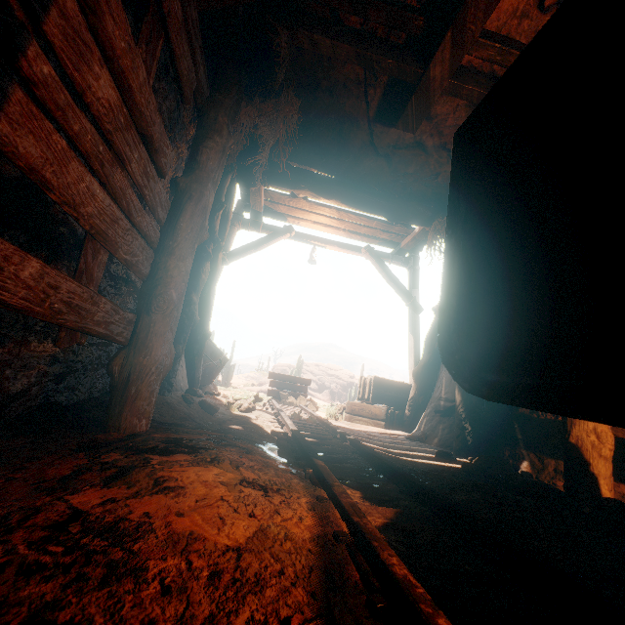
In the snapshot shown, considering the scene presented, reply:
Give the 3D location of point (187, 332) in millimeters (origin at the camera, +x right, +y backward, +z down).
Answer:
(-1782, -4473, 287)

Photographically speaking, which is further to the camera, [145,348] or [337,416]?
[337,416]

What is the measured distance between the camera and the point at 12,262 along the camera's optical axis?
1238mm

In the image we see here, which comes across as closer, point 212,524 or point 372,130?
point 212,524

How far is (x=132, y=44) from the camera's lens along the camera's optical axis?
5.57ft

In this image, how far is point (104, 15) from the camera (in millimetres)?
1449

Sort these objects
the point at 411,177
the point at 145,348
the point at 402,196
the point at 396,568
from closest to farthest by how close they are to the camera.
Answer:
the point at 396,568 < the point at 145,348 < the point at 411,177 < the point at 402,196

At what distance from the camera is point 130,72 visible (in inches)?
68.3

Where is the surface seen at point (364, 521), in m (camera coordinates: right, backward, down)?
(0.23, -1.37, 0.92)

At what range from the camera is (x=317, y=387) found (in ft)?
117

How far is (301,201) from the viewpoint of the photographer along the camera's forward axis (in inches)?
272

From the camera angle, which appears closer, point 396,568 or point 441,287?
point 441,287

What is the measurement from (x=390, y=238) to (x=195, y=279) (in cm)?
506

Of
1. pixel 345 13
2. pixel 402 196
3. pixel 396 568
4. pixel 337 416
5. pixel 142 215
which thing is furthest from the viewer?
pixel 337 416

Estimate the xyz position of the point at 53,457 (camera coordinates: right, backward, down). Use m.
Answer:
(-1.44, -1.73, 0.80)

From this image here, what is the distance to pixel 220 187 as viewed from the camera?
16.2ft

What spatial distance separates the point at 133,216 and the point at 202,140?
1196 millimetres

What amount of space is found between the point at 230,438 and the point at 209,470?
44.5 inches

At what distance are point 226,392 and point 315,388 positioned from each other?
732 inches

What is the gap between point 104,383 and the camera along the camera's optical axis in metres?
3.42

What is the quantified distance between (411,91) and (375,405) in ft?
18.1

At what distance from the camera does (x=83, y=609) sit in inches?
30.2

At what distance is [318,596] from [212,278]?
535 cm
